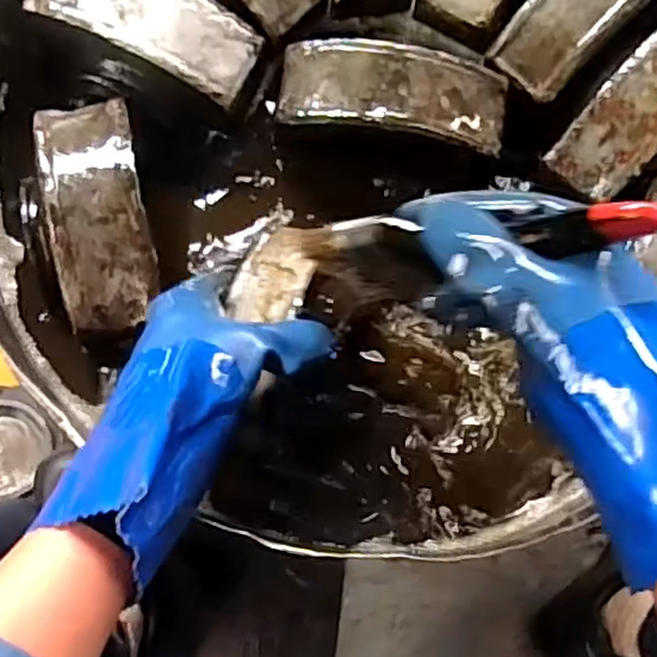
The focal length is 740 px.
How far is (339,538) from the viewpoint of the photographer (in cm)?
51.0

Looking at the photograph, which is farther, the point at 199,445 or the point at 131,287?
the point at 131,287

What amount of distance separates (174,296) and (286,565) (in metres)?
0.45

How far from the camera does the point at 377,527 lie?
0.51 m

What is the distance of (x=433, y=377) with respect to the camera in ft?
1.80

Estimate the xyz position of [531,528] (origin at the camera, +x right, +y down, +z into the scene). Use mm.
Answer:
(143, 144, 511)

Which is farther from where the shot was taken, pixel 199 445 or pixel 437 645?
pixel 437 645

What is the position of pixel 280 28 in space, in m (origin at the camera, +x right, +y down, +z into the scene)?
(-0.035, -0.211, 0.562)

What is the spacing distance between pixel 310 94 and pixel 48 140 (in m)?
0.18

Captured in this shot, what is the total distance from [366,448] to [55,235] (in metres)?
0.25

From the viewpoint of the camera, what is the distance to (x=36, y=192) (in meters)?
0.50

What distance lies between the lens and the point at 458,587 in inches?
31.25

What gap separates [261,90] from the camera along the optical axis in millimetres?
579

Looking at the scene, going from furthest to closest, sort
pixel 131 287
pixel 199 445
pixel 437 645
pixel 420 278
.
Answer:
pixel 437 645, pixel 131 287, pixel 420 278, pixel 199 445

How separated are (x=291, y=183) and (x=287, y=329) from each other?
172 mm

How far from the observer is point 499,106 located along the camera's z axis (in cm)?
54.8

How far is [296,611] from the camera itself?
31.42 inches

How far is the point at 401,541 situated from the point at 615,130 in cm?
31.6

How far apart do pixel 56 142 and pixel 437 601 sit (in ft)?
1.96

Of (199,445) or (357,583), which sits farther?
(357,583)

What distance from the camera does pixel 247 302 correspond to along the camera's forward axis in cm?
49.0

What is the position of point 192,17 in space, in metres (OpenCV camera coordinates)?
(-0.093, -0.206, 0.528)

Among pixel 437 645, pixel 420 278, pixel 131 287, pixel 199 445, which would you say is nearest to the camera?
pixel 199 445
